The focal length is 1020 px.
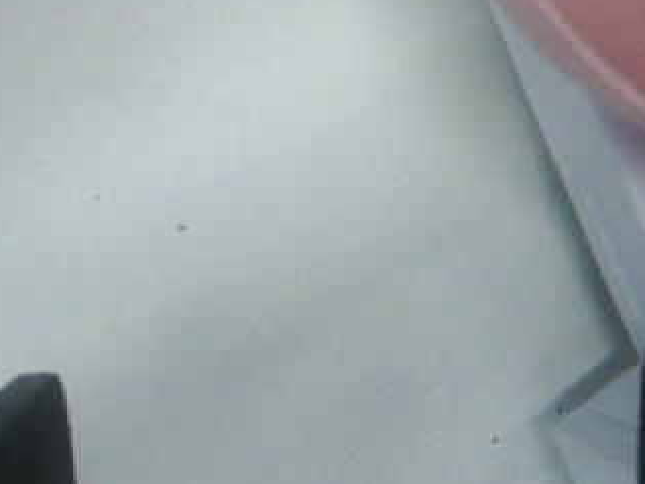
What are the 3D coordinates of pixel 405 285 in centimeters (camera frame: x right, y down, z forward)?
(2.3, 1.2, 27.6)

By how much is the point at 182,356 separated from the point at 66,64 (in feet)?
0.253

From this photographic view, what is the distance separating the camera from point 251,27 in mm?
255

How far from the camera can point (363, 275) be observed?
0.891ft

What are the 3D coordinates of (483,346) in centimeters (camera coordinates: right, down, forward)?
(4.5, 2.9, 28.6)

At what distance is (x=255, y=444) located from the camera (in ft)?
0.872

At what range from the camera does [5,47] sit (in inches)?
9.33

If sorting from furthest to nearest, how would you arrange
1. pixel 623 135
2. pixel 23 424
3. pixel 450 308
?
pixel 450 308
pixel 623 135
pixel 23 424

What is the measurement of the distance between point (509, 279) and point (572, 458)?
5.1 centimetres

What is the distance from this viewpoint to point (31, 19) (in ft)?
0.783

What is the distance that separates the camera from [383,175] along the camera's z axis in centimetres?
27.1

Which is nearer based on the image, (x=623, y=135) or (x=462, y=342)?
(x=623, y=135)

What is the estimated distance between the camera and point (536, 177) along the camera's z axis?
0.287 meters

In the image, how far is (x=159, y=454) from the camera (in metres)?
0.258

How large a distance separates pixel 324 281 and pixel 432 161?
44 millimetres

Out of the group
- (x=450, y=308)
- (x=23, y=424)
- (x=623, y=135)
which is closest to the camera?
(x=23, y=424)

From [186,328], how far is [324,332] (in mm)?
37

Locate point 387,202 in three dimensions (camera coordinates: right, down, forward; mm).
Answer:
(17, -11, 272)

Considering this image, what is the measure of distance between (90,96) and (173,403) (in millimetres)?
78

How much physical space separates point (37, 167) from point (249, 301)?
0.203 ft

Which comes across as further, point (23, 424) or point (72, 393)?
point (72, 393)

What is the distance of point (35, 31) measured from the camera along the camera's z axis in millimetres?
239

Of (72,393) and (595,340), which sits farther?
(595,340)
